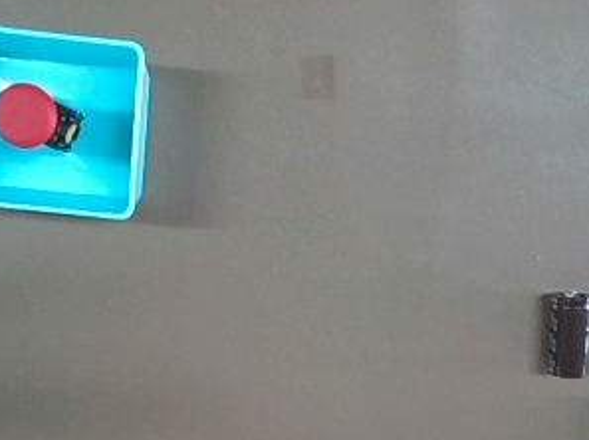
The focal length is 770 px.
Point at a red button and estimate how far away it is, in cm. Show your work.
Pixel: (24, 111)
Opposite edges: (24, 84), (24, 147)
Apparent size = 147 - 84 = 63 px
Physical size ≈ 3.6 cm
Depth = focal length * physical size / apparent size = 770 * 3.6 / 63 = 44.0 cm
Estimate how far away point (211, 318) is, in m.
0.568
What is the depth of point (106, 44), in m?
0.465
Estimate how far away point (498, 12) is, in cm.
54.4
